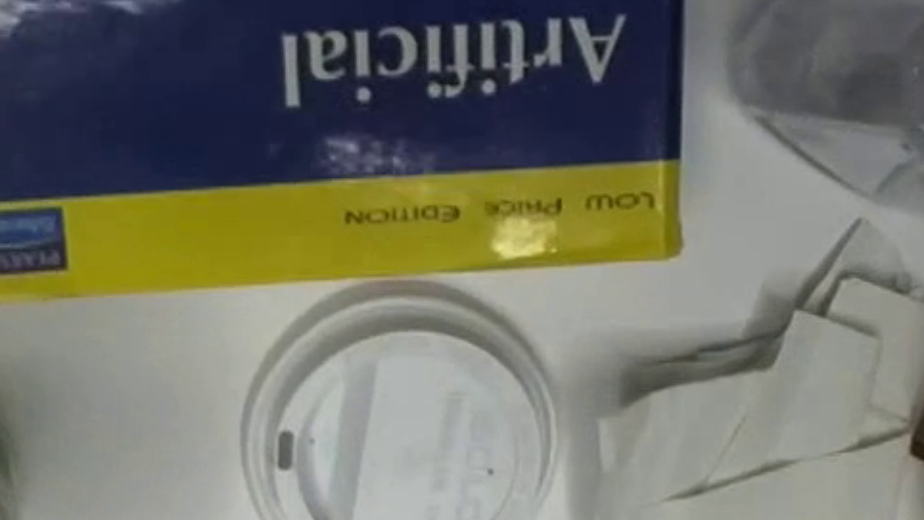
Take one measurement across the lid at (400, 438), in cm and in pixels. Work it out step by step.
Real size ≈ 8.8 cm
Endpoints: (244, 438), (554, 438)
Apparent size = 554 − 244 = 310 px
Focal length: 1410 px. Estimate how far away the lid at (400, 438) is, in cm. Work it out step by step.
Distance from the camera = focal length × real size / apparent size = 1410 × 8.8 / 310 = 40.0 cm
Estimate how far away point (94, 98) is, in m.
0.331
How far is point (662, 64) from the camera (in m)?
0.337
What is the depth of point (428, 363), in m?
0.392
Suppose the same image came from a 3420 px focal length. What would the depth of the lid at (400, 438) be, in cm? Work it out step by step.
Distance from the camera = focal length × real size / apparent size = 3420 × 8.8 / 310 = 97.1 cm
